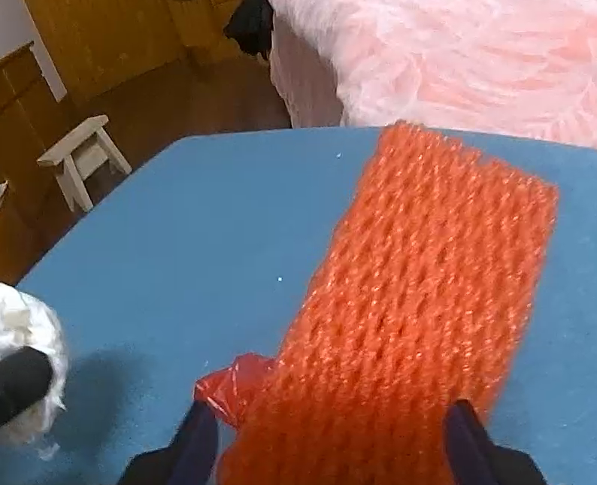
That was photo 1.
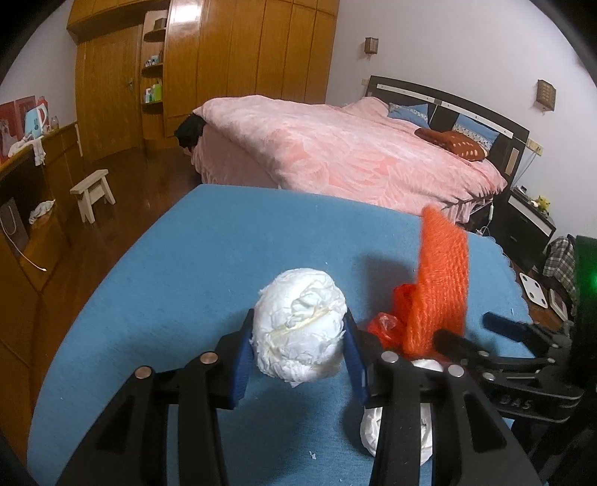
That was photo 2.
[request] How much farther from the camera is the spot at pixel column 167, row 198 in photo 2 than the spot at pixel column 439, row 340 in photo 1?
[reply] 1229 mm
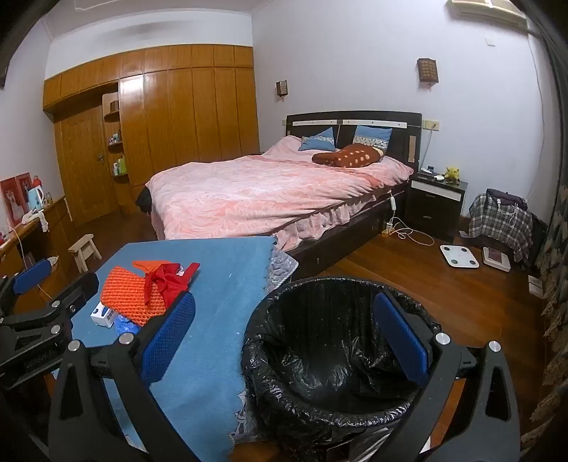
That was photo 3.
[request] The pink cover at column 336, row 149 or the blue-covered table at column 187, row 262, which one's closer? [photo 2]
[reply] the blue-covered table
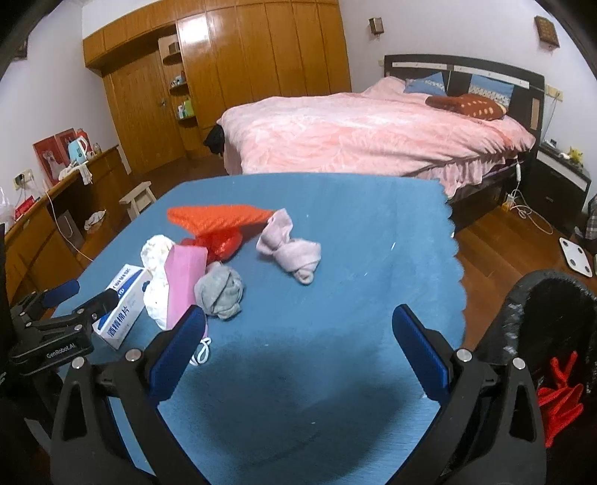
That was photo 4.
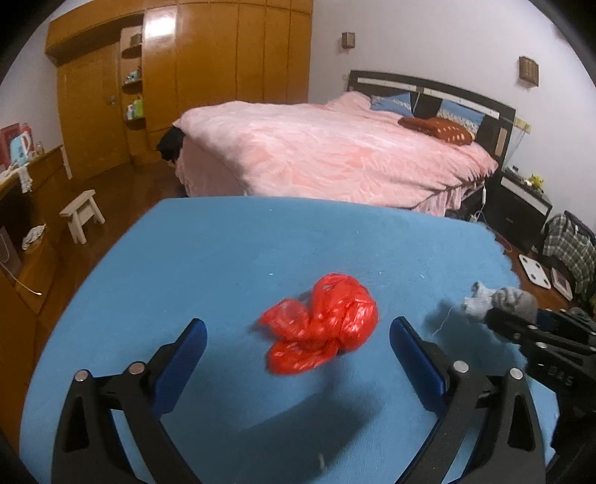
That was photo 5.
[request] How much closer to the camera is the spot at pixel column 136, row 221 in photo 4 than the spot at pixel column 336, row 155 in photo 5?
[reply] 86 mm
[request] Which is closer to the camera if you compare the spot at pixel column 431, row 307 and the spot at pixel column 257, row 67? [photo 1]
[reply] the spot at pixel column 431, row 307
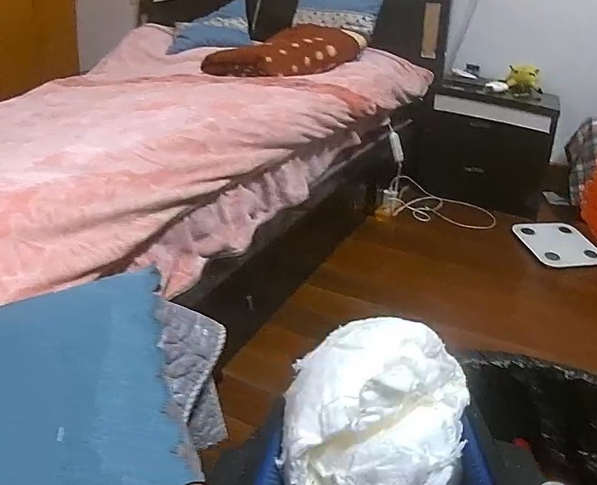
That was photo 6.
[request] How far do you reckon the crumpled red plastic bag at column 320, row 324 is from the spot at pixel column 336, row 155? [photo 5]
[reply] 456 mm
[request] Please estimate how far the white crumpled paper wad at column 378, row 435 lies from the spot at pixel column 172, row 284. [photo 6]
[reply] 783 mm
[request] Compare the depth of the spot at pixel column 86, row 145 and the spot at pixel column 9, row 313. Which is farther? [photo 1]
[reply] the spot at pixel column 86, row 145
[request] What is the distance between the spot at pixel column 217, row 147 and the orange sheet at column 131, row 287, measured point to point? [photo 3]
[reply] 3367 mm
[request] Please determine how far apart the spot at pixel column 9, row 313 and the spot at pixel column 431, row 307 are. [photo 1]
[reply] 139 mm
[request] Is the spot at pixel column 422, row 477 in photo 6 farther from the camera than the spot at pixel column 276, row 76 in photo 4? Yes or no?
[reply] no
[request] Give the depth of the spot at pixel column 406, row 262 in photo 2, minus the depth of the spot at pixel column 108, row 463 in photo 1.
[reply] 86 mm
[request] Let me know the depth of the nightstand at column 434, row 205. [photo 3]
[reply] 1453 mm
